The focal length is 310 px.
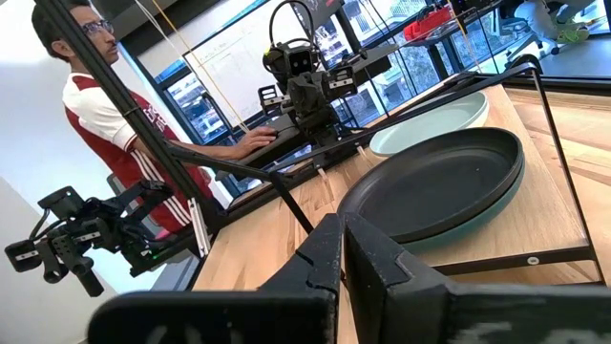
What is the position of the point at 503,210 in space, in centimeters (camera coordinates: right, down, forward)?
(17.3, 3.5, 28.2)

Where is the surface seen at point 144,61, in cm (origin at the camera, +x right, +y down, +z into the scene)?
(-195.6, -128.0, 355.6)

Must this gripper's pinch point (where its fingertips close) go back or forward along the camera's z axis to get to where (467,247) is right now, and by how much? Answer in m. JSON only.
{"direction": "forward", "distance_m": 0.158}

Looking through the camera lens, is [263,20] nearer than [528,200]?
No

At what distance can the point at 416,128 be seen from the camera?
21.18 inches

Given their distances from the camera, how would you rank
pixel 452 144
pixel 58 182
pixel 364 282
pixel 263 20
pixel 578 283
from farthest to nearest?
1. pixel 263 20
2. pixel 58 182
3. pixel 452 144
4. pixel 578 283
5. pixel 364 282

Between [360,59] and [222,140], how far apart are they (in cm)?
288.2

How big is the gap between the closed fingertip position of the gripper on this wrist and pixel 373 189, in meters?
0.30

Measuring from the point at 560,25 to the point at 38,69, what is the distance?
4657 mm

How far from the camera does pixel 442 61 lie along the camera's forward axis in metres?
2.60

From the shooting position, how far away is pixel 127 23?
11.214 ft

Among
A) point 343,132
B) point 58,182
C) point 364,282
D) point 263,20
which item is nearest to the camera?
point 364,282

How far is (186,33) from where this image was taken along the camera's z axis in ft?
11.23

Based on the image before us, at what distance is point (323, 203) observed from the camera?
61.6 cm

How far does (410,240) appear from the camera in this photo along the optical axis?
0.876ft

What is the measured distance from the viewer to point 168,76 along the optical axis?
3.54 meters

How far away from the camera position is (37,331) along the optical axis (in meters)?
2.19

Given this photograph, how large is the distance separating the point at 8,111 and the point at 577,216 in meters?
3.12

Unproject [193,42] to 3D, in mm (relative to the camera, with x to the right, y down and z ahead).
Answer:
(-1346, -1450, 3441)

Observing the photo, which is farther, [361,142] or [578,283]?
[361,142]

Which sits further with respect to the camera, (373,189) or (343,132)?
(343,132)

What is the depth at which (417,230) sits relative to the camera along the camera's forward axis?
25.8 cm

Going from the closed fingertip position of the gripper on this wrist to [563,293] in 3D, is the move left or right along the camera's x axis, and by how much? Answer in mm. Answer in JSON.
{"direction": "right", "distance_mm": 18}

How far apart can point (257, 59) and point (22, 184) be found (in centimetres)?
228.0

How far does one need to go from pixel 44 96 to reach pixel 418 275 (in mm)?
3309

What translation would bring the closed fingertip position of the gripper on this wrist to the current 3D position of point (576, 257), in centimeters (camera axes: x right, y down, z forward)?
(17.6, 4.2, 11.0)

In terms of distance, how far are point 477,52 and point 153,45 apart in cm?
354.7
